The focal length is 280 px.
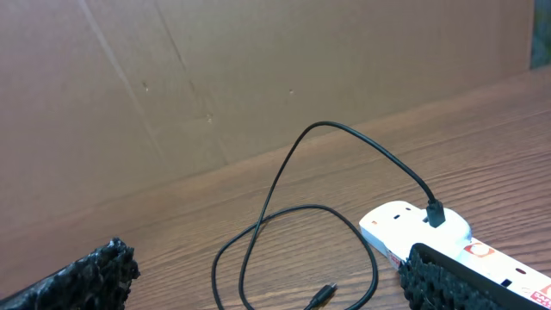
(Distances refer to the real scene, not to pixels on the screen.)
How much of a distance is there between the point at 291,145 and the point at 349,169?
0.195 meters

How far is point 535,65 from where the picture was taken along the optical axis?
1.831ft

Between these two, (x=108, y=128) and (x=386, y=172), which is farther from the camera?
(x=108, y=128)

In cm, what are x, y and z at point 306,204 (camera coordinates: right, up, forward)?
(5.0, -7.7, 42.4)

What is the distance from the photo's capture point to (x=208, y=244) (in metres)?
0.420

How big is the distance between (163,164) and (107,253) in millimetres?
627

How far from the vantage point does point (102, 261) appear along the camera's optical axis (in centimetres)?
7.7

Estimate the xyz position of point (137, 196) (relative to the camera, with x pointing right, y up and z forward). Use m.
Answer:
(-0.328, -0.104, 0.674)

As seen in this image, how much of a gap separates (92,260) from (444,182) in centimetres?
39.8

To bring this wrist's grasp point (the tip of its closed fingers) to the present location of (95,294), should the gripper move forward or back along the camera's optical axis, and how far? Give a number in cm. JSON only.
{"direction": "back", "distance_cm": 2.0}

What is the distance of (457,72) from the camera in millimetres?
566

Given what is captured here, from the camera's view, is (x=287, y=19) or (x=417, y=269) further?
(x=287, y=19)

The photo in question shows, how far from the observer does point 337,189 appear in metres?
0.430

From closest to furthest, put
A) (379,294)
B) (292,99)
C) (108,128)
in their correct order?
1. (379,294)
2. (292,99)
3. (108,128)

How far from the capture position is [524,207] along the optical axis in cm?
29.2

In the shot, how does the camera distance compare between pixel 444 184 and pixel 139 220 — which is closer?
pixel 444 184

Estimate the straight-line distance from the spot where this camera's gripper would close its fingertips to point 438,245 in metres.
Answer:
0.193

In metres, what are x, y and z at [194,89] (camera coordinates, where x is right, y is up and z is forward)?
(-0.167, 0.137, 0.594)

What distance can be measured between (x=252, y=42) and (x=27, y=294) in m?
0.553

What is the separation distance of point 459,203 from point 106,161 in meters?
0.710

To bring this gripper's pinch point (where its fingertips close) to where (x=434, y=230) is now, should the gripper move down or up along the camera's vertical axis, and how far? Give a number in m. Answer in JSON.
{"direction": "down", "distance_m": 0.031}

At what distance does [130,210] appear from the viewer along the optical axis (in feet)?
2.026

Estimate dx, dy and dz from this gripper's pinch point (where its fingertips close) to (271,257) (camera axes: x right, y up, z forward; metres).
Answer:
(-0.001, -0.096, 0.258)

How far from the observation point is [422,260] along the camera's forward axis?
0.282 feet

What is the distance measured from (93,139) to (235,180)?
36.1 centimetres

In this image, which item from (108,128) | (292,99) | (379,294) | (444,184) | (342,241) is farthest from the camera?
(108,128)

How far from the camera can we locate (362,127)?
23.25 inches
